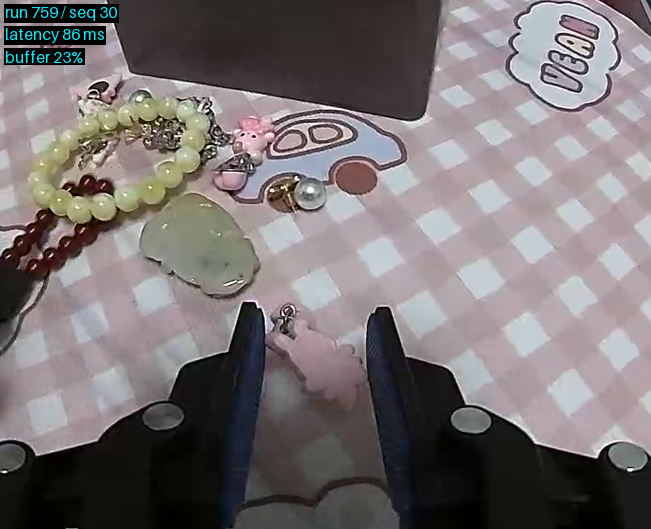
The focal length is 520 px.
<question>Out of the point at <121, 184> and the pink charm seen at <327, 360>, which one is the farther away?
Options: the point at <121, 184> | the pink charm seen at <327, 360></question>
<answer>the point at <121, 184></answer>
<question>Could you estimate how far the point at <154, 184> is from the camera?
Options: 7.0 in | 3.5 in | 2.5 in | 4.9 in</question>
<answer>7.0 in</answer>
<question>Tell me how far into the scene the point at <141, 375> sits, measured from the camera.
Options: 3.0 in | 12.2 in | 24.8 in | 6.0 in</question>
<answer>6.0 in</answer>
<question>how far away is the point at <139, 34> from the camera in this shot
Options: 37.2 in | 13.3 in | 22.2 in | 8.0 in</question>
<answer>8.0 in</answer>
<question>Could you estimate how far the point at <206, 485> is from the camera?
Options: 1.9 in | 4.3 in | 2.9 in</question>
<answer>2.9 in</answer>
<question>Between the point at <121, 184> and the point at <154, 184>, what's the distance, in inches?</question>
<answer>0.9 in</answer>
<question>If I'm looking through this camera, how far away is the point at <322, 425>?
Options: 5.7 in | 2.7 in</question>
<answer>5.7 in</answer>
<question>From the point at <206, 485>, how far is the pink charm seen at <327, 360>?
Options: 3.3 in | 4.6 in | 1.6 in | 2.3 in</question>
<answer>3.3 in</answer>
